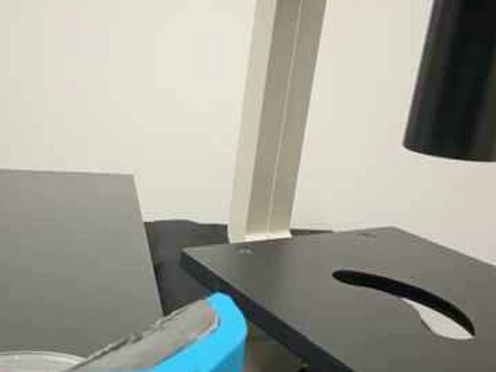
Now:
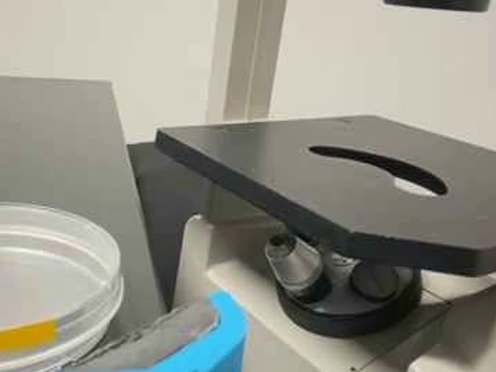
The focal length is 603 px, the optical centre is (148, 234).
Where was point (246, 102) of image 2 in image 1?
[268, 213]
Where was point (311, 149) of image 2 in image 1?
[333, 274]
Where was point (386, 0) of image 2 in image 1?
[406, 144]
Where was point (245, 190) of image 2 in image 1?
[270, 327]
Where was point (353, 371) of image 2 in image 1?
out of view
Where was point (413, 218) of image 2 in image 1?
[442, 371]
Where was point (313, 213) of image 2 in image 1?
[341, 363]
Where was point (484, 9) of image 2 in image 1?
out of view
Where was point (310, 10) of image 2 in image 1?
[326, 97]
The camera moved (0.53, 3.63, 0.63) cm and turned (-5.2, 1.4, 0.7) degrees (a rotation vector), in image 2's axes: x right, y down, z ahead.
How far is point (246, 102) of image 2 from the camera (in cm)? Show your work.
In image 1: (268, 213)
Lens distortion: small
With the camera's turn undone = (268, 213) rotated by (5.2, -1.4, -0.7) degrees = (253, 157)
Shift in y = 157 - 102 = 55 px
Pixels from centre = 157 - 234 = -77 px
Depth = (focal length * move down - pixels from centre * move ahead) / shift = (603 * 3.63 - (-77) * 0.63) / 55 = (2188.89 - (-48.51)) / 55 = 2237.4 / 55 = 40.7 cm
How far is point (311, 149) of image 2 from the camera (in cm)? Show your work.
In image 1: (333, 274)
Lens distortion: small
With the camera's turn undone = (333, 274) rotated by (5.2, -1.4, -0.7) degrees = (317, 217)
Shift in y = 217 - 149 = 68 px
Pixels from centre = 217 - 234 = -17 px
Depth = (focal length * move down - pixels from centre * move ahead) / shift = (603 * 3.63 - (-17) * 0.63) / 68 = (2188.89 - (-10.71)) / 68 = 2199.6 / 68 = 32.3 cm
